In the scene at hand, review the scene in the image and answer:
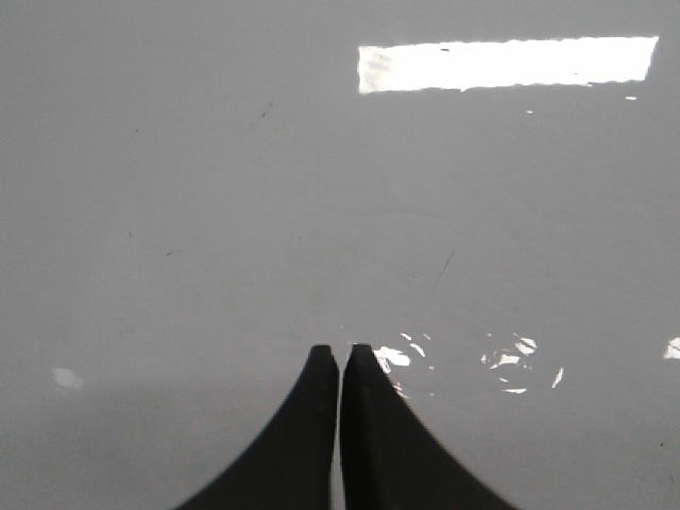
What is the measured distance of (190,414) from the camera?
0.209 m

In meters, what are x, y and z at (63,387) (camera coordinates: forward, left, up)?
(0.212, 0.111, -0.062)

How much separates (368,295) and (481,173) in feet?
0.248

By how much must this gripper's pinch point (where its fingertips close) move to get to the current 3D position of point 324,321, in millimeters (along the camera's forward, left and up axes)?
(102, 6, -3)

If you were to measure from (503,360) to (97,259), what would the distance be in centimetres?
17.5

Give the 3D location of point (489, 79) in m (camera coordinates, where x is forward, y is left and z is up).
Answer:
(0.248, -0.070, 0.073)

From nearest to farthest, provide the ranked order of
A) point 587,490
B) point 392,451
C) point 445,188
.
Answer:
point 392,451 → point 587,490 → point 445,188

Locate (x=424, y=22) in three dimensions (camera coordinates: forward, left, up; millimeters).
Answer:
(257, -41, 103)

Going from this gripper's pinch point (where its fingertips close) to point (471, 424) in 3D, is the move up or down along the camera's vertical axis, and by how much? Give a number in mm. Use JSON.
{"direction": "down", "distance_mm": 41}

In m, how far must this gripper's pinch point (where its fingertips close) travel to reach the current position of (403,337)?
0.103

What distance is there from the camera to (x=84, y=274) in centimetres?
22.5

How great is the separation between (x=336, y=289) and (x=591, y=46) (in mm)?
168

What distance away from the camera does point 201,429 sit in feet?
0.679

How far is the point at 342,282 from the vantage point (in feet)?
0.729

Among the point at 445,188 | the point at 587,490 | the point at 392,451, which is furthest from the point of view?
the point at 445,188

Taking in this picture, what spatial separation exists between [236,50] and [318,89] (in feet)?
0.150

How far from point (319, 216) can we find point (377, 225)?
0.086ft

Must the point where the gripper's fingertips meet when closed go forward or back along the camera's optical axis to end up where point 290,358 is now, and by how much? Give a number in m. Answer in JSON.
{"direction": "forward", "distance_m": 0.098}

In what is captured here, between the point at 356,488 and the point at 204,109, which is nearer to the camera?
the point at 356,488

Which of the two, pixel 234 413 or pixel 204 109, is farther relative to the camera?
pixel 204 109

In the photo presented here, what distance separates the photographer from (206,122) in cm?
24.5

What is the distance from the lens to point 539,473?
7.87 inches

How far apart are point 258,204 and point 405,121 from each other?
78 mm

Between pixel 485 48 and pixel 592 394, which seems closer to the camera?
pixel 592 394

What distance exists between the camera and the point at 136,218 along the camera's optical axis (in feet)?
0.761

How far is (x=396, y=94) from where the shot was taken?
247mm

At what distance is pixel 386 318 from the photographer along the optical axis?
8.57 inches
